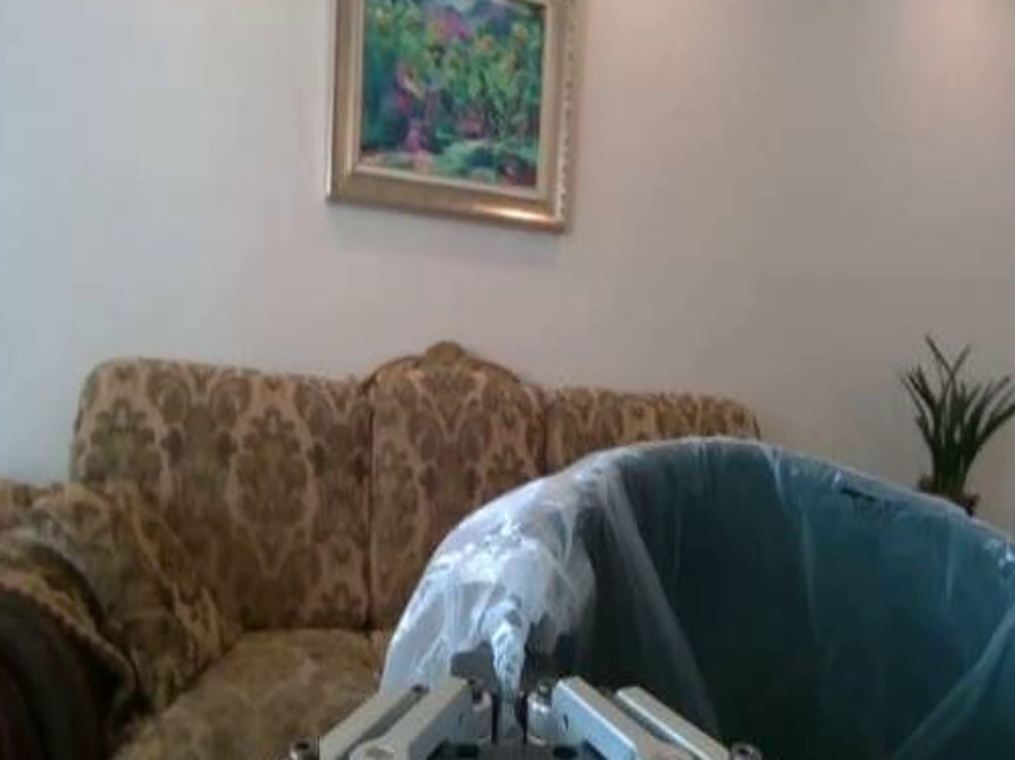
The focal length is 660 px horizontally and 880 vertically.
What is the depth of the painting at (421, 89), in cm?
223.1
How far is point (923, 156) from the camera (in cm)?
271.6
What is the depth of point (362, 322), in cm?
212.9
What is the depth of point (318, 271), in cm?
208.6
